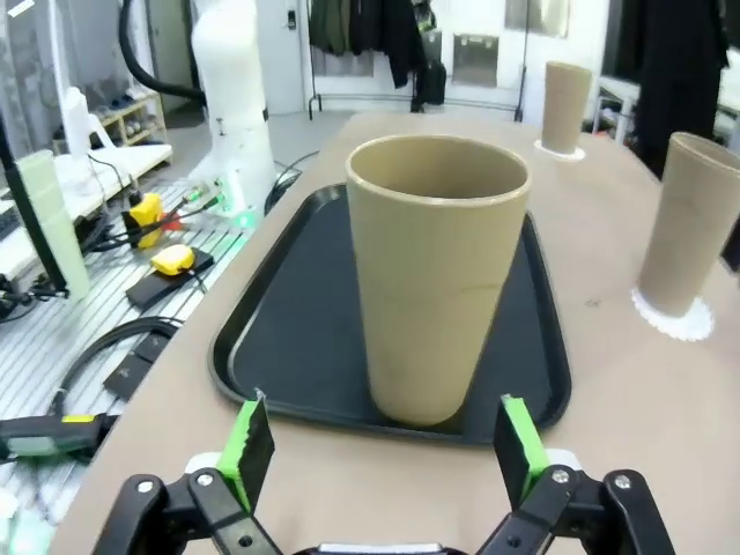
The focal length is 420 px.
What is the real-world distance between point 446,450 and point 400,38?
11.900ft

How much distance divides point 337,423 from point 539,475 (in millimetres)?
178

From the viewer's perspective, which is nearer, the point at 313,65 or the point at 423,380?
the point at 423,380

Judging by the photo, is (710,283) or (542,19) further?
(542,19)

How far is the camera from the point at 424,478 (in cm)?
23.1

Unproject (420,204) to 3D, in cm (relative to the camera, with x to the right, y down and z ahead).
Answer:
(1.8, -3.1, 15.3)

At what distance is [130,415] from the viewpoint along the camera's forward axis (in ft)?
0.853

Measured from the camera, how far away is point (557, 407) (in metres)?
0.252

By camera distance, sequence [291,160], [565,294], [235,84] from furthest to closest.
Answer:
[291,160], [235,84], [565,294]

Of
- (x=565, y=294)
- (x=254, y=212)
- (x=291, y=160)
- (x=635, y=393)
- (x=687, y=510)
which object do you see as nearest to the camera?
(x=687, y=510)

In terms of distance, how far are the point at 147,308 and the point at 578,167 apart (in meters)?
0.729

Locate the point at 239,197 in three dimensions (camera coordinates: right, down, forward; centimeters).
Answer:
(-24.5, -16.8, 74.7)

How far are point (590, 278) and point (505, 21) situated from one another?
3.812 metres

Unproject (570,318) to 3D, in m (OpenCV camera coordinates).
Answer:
(0.175, 0.028, 0.338)

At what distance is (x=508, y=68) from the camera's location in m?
3.421

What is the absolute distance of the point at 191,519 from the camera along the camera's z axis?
0.089 metres

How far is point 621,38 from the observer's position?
2.939m

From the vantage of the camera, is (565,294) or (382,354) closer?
(382,354)

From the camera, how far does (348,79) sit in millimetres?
3700

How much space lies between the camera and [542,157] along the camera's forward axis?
65.1 cm

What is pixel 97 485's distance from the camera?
0.213 m

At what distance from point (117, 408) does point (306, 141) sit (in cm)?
318.6

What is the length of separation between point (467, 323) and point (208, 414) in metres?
0.187
